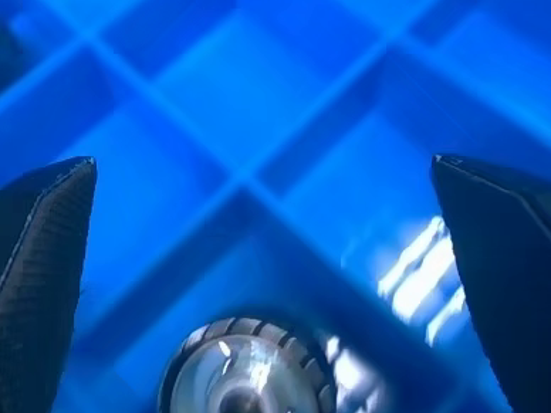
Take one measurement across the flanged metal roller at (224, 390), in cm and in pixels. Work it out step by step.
True size ≈ 3.6 cm
Endpoints: (161, 390), (335, 390)
Size in the image = 335 − 161 = 174 px
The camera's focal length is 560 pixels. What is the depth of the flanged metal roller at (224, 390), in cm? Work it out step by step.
Depth = focal length × true size / size in the image = 560 × 3.6 / 174 = 11.6 cm
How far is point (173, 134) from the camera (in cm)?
14.3
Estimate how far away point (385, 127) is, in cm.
15.7
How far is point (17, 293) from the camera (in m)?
0.066
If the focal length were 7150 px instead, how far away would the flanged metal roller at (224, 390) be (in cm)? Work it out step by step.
Depth = focal length × true size / size in the image = 7150 × 3.6 / 174 = 147.9 cm
